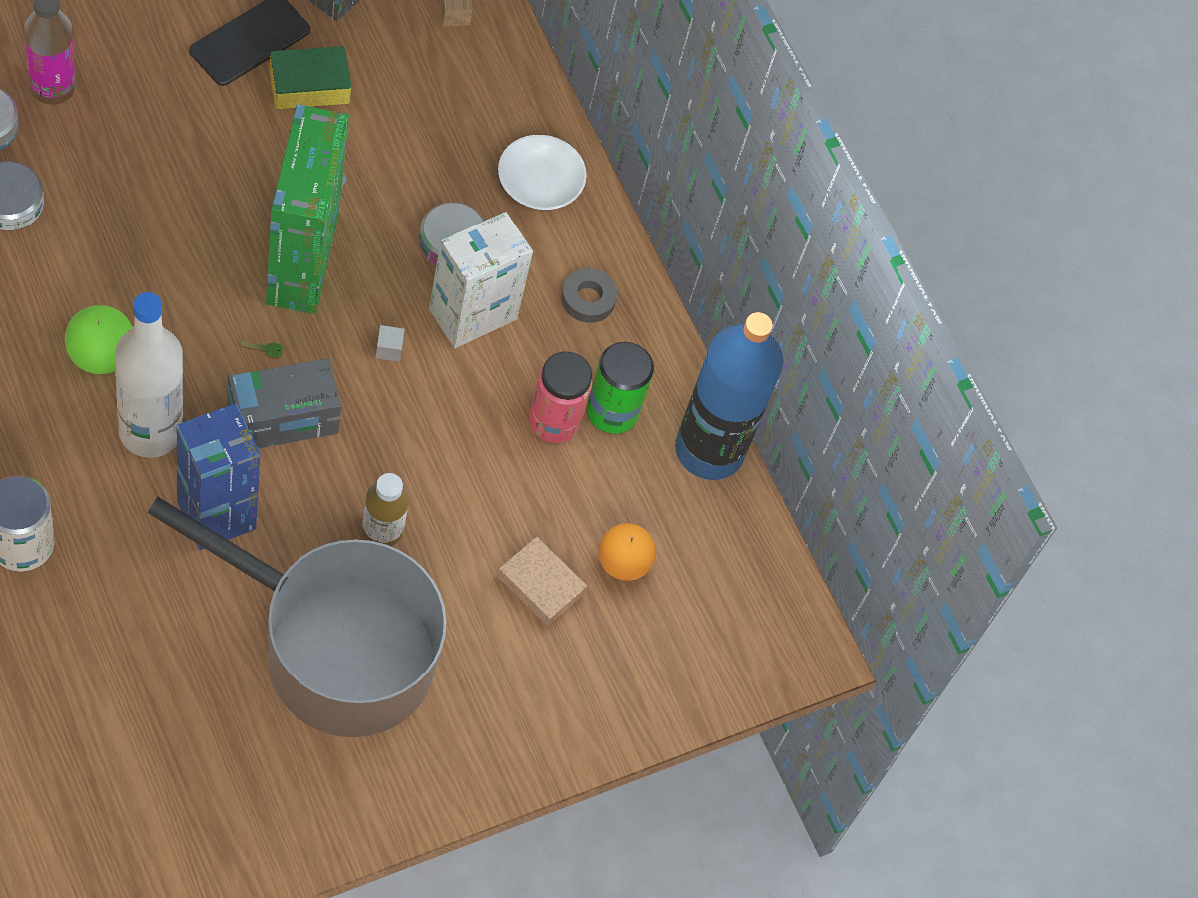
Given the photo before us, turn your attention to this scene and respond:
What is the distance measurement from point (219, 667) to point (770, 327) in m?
0.743

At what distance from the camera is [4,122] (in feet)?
10.722

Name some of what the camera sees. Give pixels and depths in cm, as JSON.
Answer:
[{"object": "bottle", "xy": [50, 53], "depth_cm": 323.3}]

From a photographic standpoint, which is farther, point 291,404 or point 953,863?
point 953,863

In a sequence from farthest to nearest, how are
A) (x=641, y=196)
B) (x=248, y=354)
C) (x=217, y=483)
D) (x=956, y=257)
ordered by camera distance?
1. (x=956, y=257)
2. (x=641, y=196)
3. (x=248, y=354)
4. (x=217, y=483)

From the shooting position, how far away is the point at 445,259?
314.0 cm

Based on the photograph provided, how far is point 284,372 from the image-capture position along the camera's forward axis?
3.122 meters

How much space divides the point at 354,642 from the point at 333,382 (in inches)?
12.35

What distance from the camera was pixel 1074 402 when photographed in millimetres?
4242

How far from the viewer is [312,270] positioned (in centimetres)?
315.5

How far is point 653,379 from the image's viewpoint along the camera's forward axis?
10.738ft

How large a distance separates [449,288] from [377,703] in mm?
546

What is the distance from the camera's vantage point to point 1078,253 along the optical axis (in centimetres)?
437.4

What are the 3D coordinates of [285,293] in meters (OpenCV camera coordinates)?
(-0.384, -0.190, 3.212)

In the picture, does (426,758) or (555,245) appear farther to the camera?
(555,245)

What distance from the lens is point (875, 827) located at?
386.2 cm

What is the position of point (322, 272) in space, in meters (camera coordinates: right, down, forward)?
(-0.337, -0.215, 3.206)

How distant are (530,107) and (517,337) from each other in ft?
1.139
